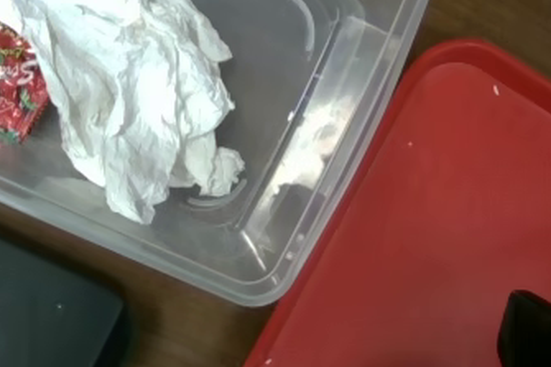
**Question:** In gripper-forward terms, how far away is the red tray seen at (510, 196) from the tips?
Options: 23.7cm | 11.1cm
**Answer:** 23.7cm

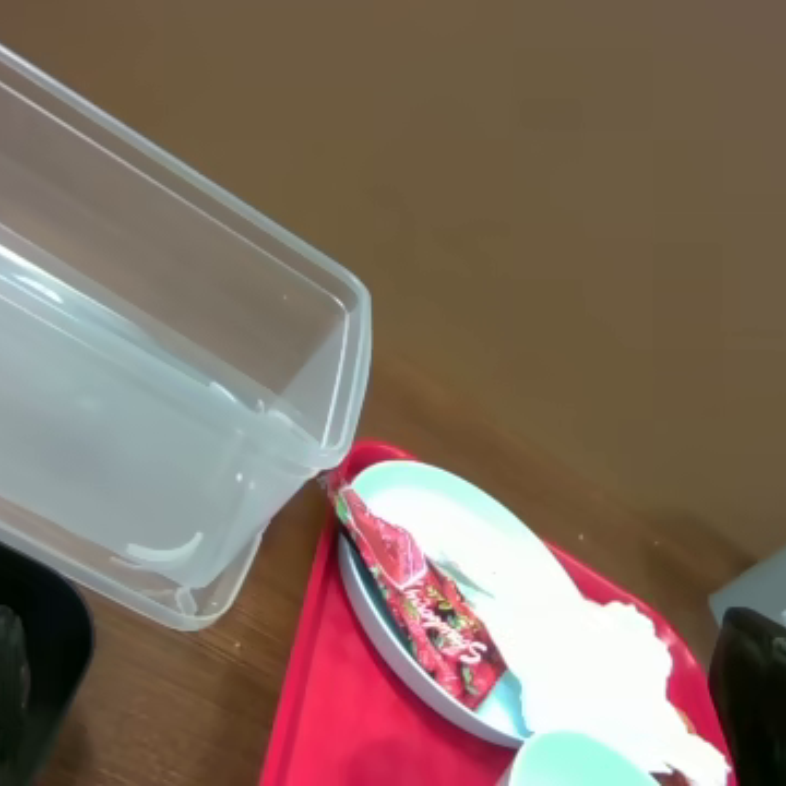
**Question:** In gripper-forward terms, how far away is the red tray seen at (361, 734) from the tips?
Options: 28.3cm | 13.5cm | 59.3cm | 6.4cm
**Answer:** 13.5cm

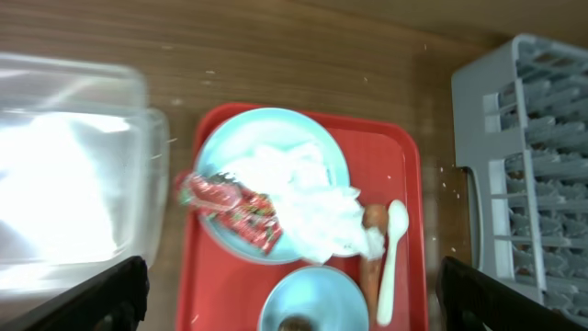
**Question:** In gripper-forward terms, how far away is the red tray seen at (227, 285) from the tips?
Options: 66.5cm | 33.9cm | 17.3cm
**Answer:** 17.3cm

